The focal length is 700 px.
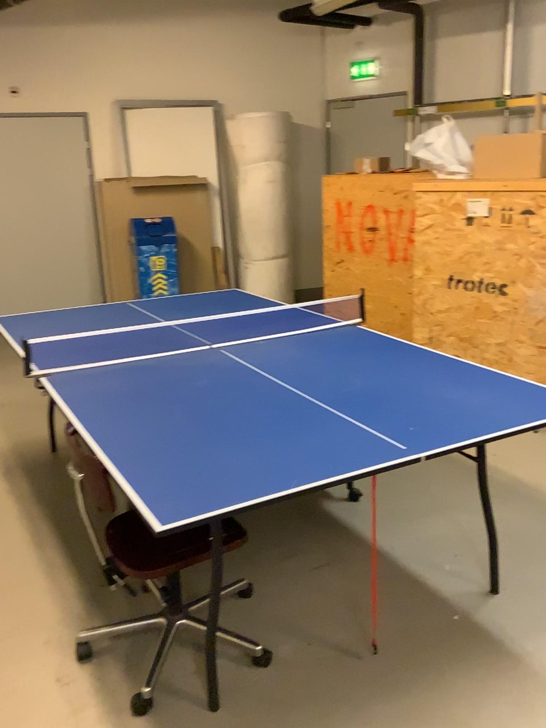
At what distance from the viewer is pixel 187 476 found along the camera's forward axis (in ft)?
6.12

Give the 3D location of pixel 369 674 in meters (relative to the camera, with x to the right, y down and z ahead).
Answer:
(0.30, 0.95, 2.18)

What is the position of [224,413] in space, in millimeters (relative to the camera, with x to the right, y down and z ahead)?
(-160, 163, 2304)

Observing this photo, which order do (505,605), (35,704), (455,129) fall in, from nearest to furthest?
(35,704), (505,605), (455,129)

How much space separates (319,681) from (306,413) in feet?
2.65

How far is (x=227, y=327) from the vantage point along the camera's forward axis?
329cm

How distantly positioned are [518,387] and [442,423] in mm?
508

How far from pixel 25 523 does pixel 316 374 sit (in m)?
1.52

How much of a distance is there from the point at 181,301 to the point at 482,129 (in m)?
2.15

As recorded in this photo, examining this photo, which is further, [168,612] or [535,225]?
[535,225]

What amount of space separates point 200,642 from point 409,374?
3.91 feet

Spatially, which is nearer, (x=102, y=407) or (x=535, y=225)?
(x=102, y=407)

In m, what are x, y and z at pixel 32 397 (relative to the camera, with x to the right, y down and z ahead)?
(-1.63, 0.22, 4.76)

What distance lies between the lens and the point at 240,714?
2.05 m

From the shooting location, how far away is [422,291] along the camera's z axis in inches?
189

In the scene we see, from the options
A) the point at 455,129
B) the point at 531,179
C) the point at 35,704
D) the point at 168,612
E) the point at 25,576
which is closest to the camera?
the point at 35,704

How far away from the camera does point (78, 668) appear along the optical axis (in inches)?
89.2

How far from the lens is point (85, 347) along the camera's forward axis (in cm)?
293

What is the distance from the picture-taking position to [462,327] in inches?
181

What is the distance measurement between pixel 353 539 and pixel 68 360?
1.38 m

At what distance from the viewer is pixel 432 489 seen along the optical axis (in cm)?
335

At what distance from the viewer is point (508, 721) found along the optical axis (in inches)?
79.2
